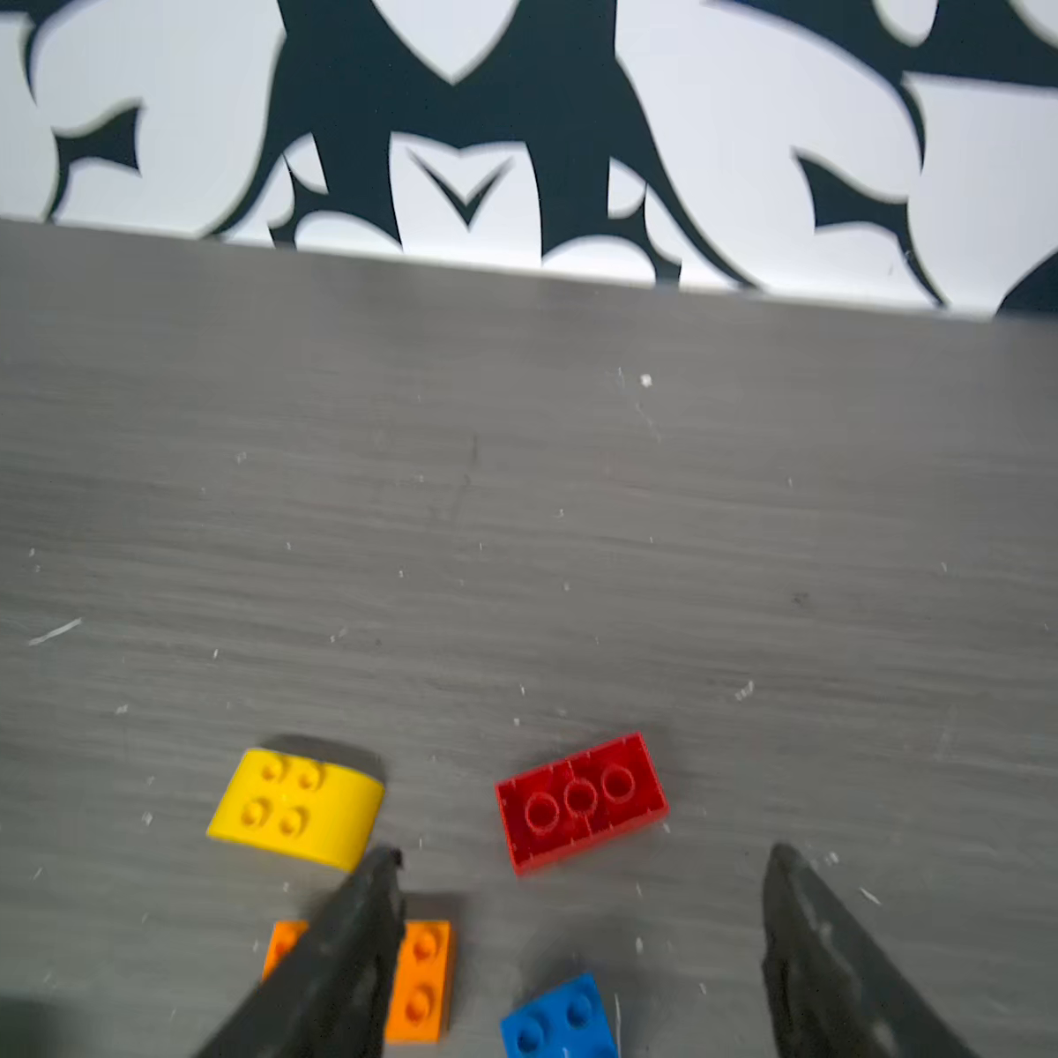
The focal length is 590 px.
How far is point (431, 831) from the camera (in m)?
0.24
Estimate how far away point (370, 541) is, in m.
0.32
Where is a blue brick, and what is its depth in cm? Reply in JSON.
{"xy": [561, 1016], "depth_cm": 18.8}
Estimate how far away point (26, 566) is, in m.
0.31
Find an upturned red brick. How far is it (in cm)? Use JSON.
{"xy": [581, 800], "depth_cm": 23.1}
